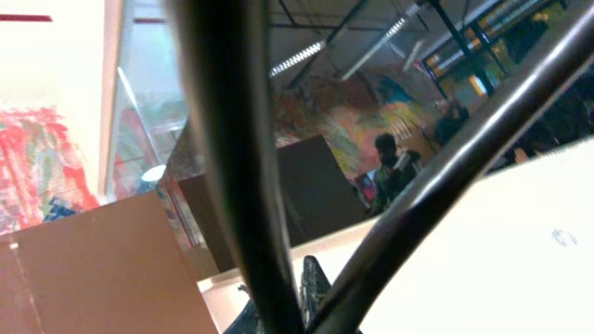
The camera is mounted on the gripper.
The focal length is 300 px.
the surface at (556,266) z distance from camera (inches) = 10.3
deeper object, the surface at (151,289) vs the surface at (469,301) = surface at (151,289)
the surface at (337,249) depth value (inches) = 18.5
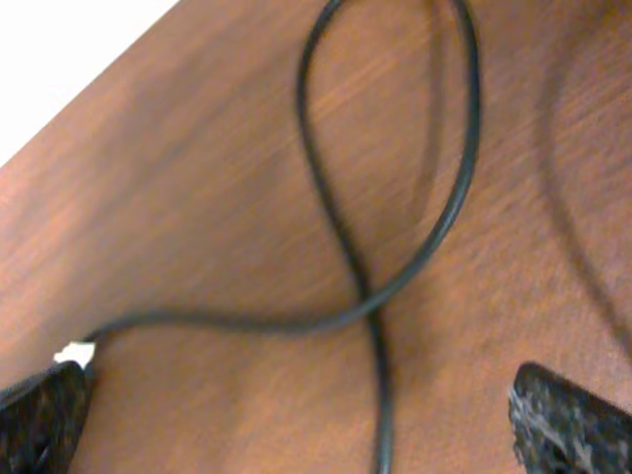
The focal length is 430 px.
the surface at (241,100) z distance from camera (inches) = 9.5
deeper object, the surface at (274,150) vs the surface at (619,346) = surface at (274,150)
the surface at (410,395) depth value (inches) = 6.9
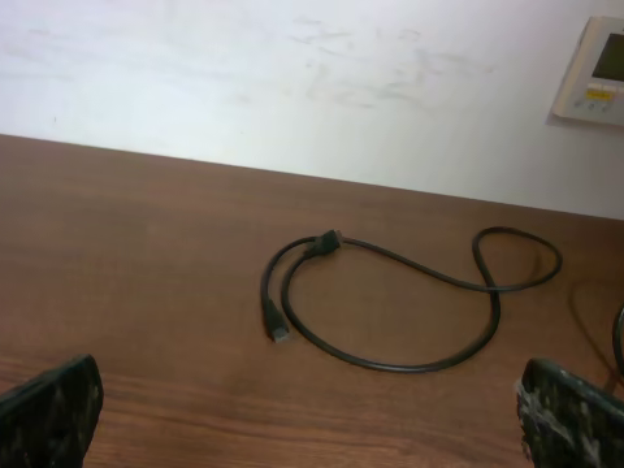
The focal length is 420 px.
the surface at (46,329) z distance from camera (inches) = 12.2
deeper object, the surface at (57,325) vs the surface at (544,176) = surface at (544,176)
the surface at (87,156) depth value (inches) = 22.8
